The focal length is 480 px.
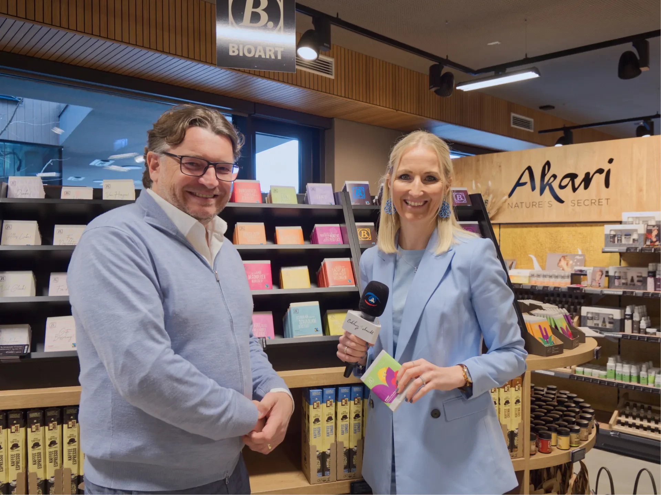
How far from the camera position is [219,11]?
2.45 metres

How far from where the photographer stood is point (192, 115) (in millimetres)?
1374

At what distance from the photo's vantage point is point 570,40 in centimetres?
623

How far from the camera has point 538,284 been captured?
231 inches

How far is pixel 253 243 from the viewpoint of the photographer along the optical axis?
8.87 feet

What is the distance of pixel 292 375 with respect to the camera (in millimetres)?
2283

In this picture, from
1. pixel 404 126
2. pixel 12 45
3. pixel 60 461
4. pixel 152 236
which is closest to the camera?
pixel 152 236

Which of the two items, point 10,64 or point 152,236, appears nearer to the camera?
point 152,236

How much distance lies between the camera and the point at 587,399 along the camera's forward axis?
5.96 m

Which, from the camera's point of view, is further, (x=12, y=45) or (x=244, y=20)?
(x=12, y=45)

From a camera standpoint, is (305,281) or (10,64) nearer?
(305,281)

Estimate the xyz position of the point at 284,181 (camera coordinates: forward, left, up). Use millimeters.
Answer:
(6688, 639, 921)

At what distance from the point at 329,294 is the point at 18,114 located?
3.83 metres

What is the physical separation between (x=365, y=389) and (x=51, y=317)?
1.55 meters

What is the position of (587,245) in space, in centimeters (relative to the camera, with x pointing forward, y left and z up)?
(620, -334, 3)

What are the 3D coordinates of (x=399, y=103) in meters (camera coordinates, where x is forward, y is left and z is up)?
(6.79, -0.99, 2.06)

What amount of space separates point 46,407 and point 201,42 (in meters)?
3.90

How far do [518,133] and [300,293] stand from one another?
25.1ft

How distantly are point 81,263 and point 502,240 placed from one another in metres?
6.63

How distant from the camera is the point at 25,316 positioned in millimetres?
2430

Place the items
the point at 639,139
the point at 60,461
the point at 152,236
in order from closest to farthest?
the point at 152,236, the point at 60,461, the point at 639,139

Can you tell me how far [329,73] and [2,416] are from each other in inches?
196

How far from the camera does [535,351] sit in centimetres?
270
